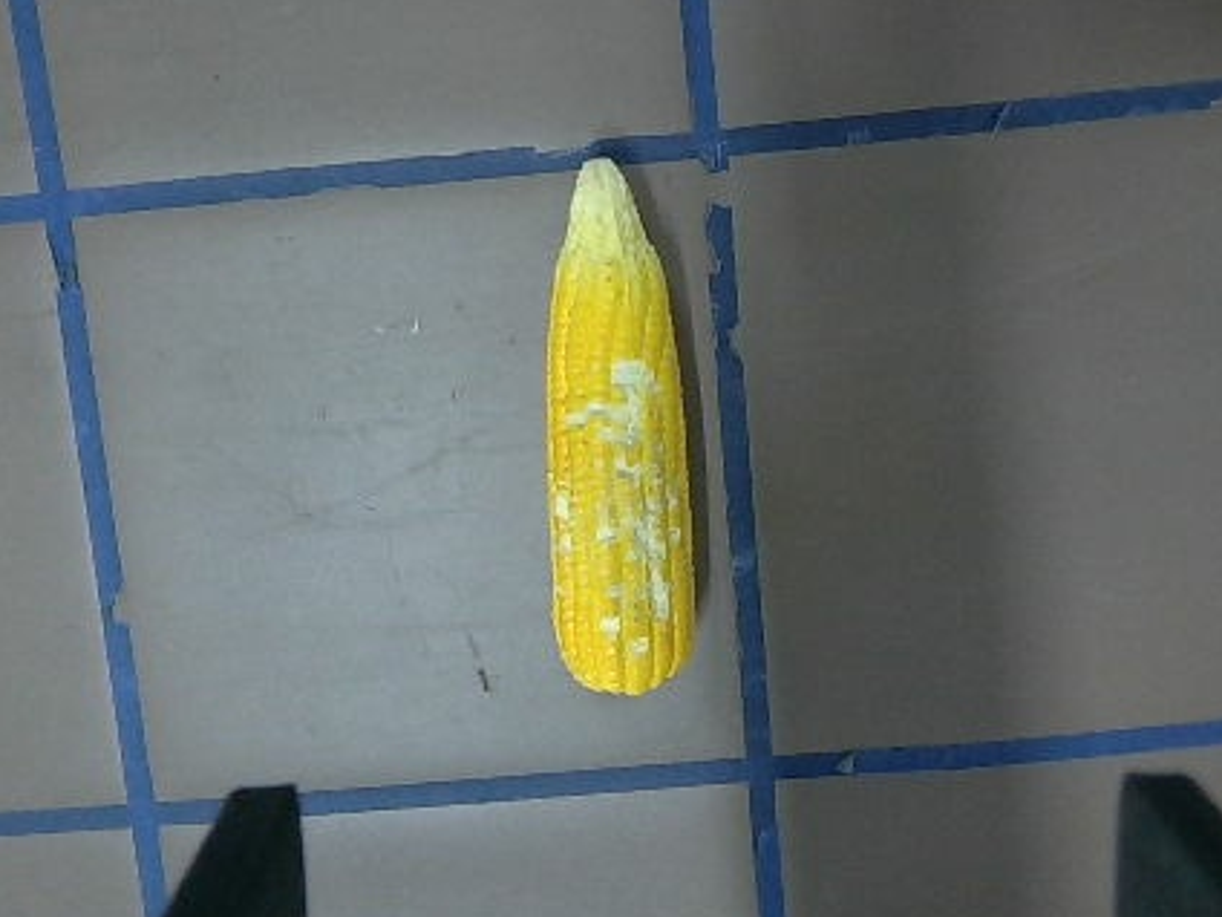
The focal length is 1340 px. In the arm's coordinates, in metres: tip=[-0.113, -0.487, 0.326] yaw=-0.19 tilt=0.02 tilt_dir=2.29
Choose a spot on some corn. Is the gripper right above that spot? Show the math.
Corn: at (618, 399)
Spot straight below the gripper: (655, 424)
Error right in the picture ≈ -0.012 m
Error up in the picture ≈ 0.009 m
Picture right, in the arm's axes = (cos(yaw), sin(yaw)) = (cos(-0.19), sin(-0.19)) = (0.982, -0.189)
Picture up, in the arm's axes = (-sin(yaw), cos(yaw)) = (0.189, 0.982)
Move = error right × picture right + error up × picture up = -0.012 × (0.982, -0.189) + 0.009 × (0.189, 0.982) = (-0.010, 0.011) m
Target = tip + move = (-0.113, -0.487) + (-0.010, 0.011) = (-0.123, -0.476) m
Length of the move = √((-0.010)² + 0.011²) = 0.015 m
Lined up (within 0.02 m)? 0.015 < 0.02, so yes
